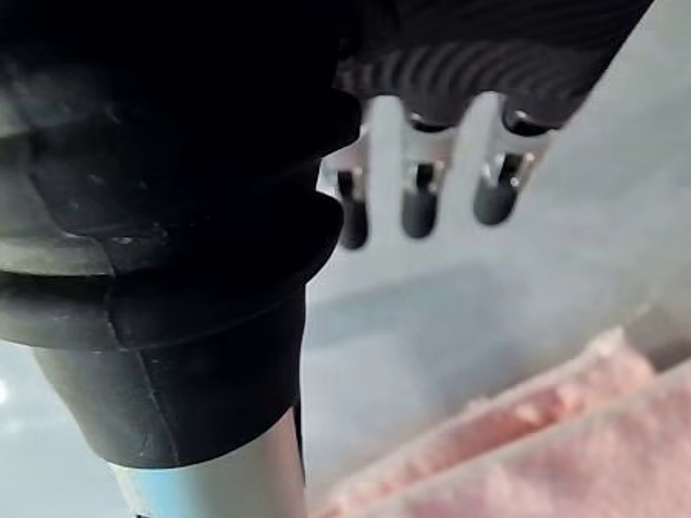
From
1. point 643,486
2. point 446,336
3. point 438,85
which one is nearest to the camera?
point 438,85

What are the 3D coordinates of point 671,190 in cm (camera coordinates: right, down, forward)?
(20.0, -4.2, 27.2)

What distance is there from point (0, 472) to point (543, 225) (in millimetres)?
398

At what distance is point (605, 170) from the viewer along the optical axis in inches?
10.89

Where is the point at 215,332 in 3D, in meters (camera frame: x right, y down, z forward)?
(-0.017, 0.010, 0.063)

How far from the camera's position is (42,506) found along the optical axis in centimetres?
32.8

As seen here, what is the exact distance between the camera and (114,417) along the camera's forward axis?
71mm

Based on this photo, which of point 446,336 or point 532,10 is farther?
point 446,336

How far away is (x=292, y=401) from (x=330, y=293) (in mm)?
214

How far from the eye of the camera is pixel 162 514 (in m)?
0.081

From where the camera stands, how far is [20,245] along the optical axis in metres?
0.057

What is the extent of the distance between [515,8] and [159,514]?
100 millimetres

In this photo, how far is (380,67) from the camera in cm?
8.3

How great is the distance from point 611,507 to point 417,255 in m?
0.174

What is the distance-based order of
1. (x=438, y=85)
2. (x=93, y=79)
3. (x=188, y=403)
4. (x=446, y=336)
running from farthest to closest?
1. (x=446, y=336)
2. (x=438, y=85)
3. (x=188, y=403)
4. (x=93, y=79)

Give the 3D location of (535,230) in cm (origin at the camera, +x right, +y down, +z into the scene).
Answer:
(11.9, -1.8, 28.2)

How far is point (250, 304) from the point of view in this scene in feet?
0.204

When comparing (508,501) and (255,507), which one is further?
(508,501)

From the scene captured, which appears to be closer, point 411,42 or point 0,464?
point 411,42

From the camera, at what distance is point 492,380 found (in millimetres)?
288

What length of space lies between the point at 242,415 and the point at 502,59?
74 mm

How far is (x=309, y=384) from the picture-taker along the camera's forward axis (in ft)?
0.991
